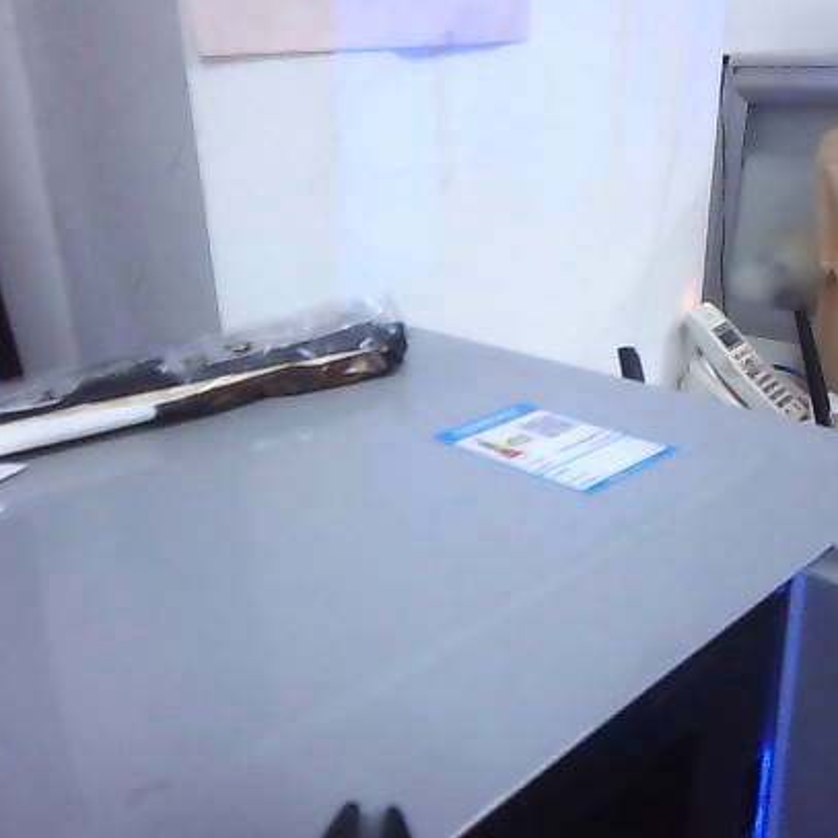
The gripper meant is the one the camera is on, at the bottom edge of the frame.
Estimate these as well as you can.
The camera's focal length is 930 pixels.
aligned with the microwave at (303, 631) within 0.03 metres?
No
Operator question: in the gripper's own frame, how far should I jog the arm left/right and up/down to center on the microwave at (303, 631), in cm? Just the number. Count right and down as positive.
[-2.6, 5.3]
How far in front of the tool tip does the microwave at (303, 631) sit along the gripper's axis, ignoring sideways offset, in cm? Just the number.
9.1
